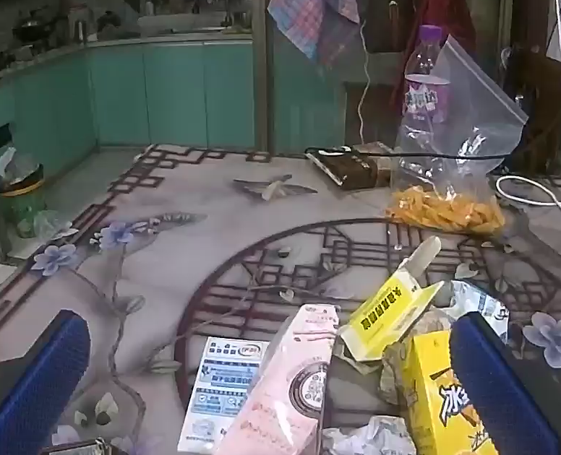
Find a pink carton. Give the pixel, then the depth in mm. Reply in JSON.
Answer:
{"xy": [275, 413], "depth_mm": 265}

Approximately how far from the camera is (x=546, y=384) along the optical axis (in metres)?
0.079

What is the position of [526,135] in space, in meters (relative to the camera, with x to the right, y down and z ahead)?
(0.596, -0.212, 0.941)

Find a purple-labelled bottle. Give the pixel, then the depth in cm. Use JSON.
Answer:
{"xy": [426, 90], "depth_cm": 55.1}

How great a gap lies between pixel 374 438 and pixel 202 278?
0.920 ft

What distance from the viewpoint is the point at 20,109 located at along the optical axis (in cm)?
202.8

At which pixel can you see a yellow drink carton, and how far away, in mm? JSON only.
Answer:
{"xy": [457, 435], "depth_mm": 237}

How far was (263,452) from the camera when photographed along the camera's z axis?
243mm

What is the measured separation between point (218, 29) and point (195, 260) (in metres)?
2.605

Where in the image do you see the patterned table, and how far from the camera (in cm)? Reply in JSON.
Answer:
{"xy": [198, 234], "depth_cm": 56.6}

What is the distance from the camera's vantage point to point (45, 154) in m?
2.334

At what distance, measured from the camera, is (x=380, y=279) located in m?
0.484

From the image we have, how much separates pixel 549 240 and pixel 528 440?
1.878 feet

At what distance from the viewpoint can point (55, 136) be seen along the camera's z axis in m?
2.405

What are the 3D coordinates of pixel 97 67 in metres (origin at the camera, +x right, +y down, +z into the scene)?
(-1.217, -1.051, 2.646)

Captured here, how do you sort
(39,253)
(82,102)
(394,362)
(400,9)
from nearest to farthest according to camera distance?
(394,362) < (39,253) < (400,9) < (82,102)

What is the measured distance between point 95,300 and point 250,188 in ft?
1.031

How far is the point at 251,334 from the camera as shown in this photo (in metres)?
0.410

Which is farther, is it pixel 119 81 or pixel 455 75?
pixel 119 81

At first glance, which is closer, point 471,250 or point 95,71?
point 471,250

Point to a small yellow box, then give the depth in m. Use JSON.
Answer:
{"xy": [387, 311], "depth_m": 0.386}

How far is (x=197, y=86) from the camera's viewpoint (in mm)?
2659
